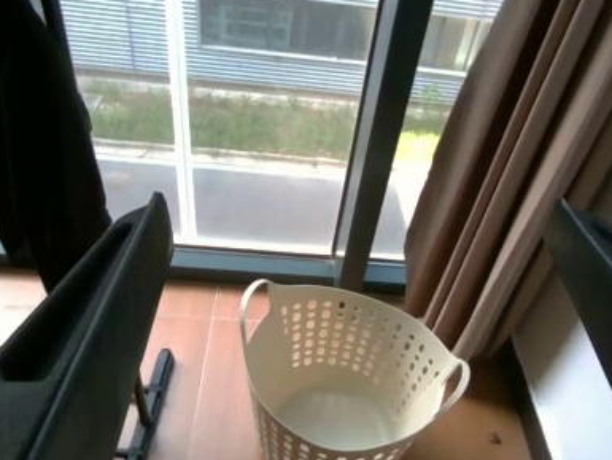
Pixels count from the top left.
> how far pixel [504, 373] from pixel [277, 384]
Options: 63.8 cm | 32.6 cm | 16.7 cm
63.8 cm
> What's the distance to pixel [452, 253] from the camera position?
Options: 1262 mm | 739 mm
1262 mm
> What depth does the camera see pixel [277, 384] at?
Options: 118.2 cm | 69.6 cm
118.2 cm
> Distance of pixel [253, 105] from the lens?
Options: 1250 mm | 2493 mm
1250 mm
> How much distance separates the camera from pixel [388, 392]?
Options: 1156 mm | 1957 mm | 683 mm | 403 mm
1156 mm
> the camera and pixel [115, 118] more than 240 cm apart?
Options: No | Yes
No
